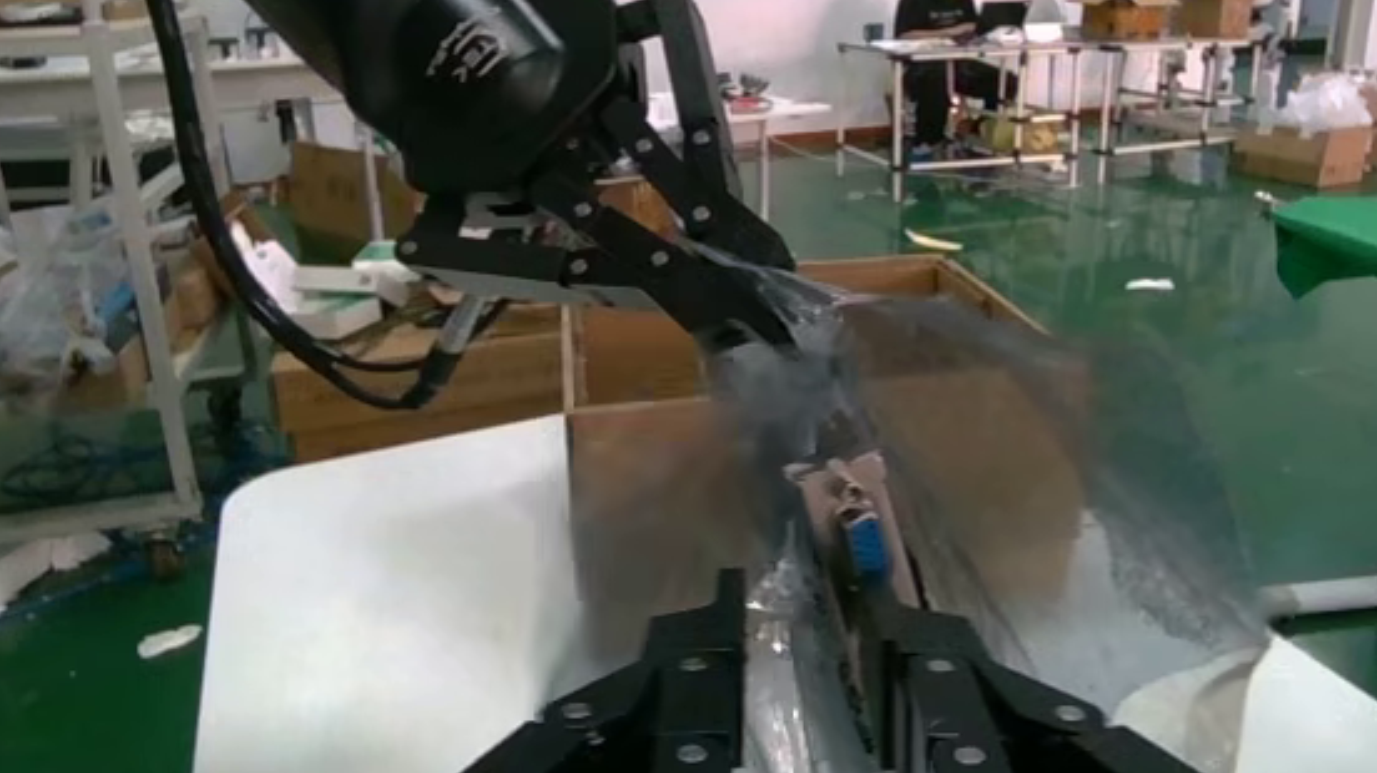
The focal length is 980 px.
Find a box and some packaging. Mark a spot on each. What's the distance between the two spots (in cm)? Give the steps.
Box: pixel (1318, 160), depth ≈ 454.1 cm
Packaging: pixel (1118, 16), depth ≈ 467.5 cm
Gap in the image plane ≈ 113.5 cm
Depth gap = 467.5 - 454.1 = 13.4 cm
Total distance = √(gap in the image plane² + depth gap²) = √(113.5² + 13.4²) = 114.3 cm
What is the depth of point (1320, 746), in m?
0.507
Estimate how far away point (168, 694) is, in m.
1.590
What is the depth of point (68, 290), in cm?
178.1
